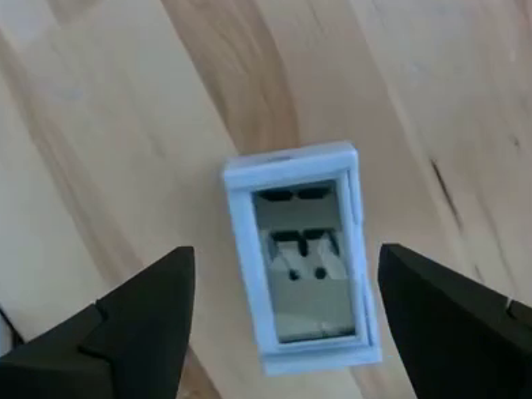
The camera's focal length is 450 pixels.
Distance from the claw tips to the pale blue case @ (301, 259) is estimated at 1.3 cm.
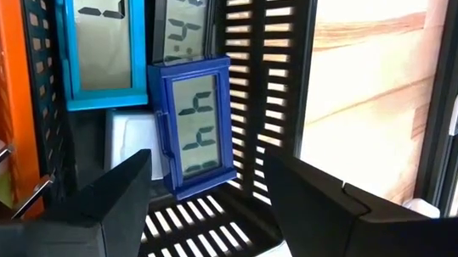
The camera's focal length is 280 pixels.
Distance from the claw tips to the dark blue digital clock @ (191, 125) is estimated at 2.7 cm.
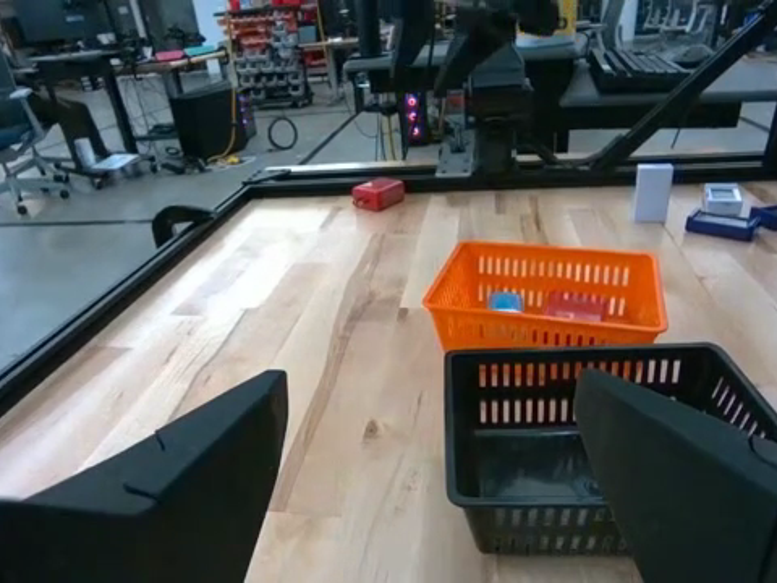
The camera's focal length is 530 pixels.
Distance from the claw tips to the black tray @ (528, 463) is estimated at 21.8 cm.
